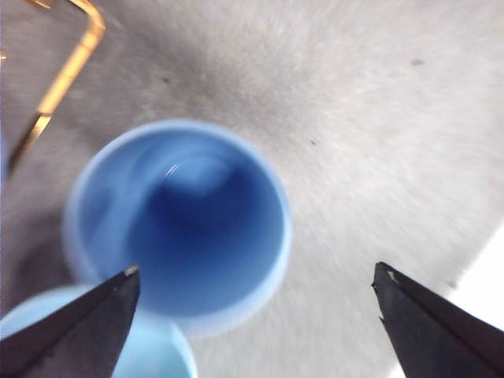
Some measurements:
Robot, how far forward along the gripper's pointing direction is the cup at (177,200) from your fingertips?
11.3 cm in the pointing direction.
What left-right shift would put the TCP in line with the cup at (177,200)?
It's 5.4 cm left.
